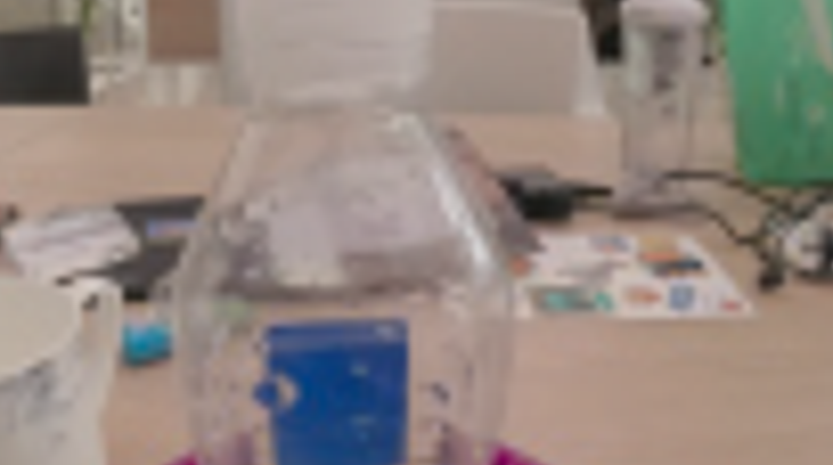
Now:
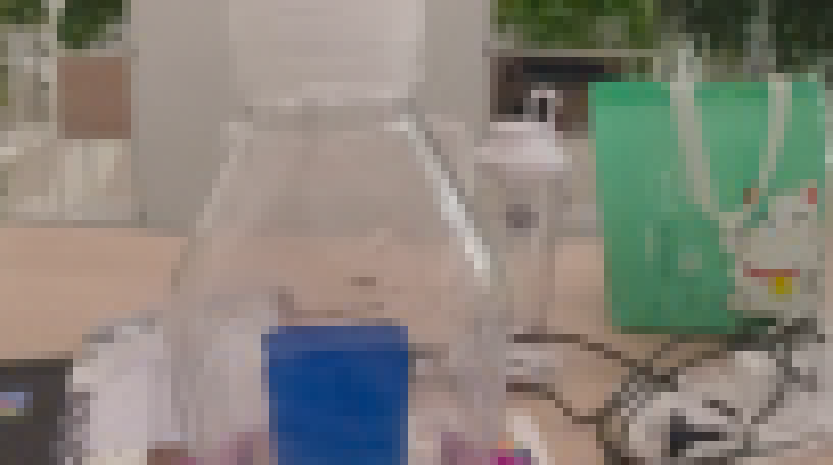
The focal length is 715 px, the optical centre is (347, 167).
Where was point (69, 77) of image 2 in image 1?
[158, 3]
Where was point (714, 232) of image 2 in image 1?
out of view
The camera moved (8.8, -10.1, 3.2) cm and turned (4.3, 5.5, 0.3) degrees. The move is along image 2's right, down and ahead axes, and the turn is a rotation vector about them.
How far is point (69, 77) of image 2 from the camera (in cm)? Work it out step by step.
Match in image 1: (158, 3)
Lens distortion: too large to triangulate
Estimated depth: about 314.4 cm
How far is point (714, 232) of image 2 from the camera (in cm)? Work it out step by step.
Match in image 1: out of view, so can't triangulate
Estimated depth: about 62.9 cm
